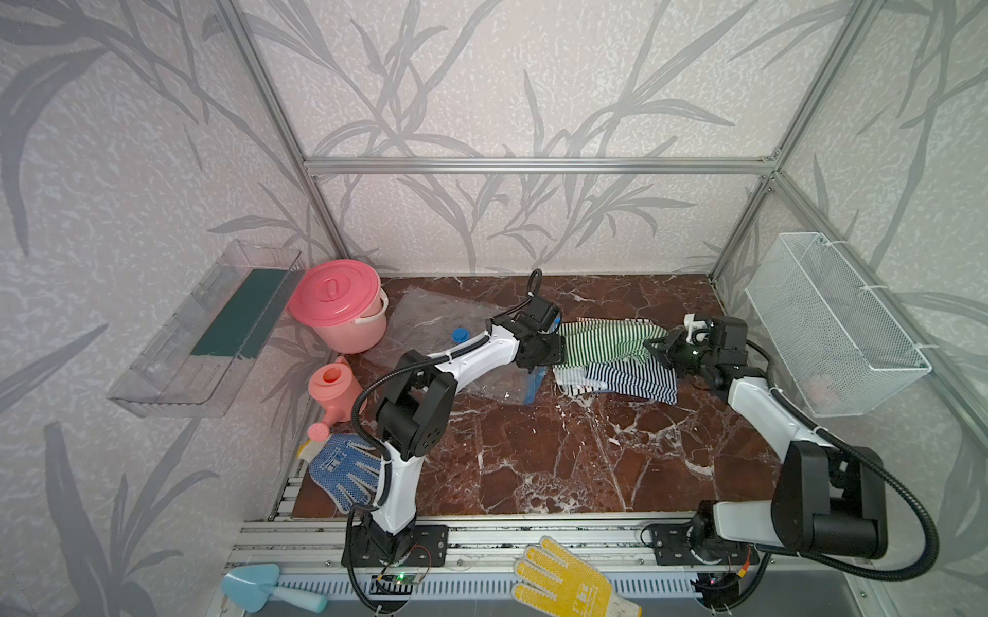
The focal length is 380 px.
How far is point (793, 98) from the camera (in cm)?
85.9
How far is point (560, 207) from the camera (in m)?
1.088
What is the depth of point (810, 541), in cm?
42.2
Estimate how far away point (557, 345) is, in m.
0.846
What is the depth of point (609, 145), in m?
0.947
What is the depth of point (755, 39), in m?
0.776
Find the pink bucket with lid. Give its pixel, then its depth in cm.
(345, 303), 91.3 cm
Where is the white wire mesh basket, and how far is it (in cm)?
(848, 369), 63.1 cm
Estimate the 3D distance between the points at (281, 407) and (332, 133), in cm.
67.0
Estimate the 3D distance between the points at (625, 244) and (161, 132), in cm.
107.8
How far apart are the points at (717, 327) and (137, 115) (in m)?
1.004
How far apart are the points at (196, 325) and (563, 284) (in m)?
0.903
